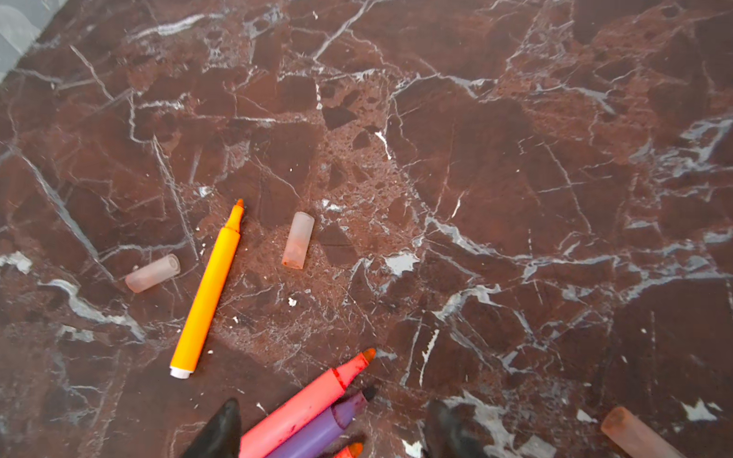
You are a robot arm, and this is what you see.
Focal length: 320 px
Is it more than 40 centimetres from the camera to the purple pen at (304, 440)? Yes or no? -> no
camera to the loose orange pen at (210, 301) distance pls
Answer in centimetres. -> approximately 20.8 centimetres
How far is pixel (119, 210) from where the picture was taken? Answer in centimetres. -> approximately 25.8 centimetres
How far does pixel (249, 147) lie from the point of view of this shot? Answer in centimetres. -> approximately 26.7 centimetres
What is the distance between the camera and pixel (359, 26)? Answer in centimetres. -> approximately 30.5 centimetres
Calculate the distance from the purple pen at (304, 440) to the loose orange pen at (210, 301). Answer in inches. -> approximately 4.1 inches
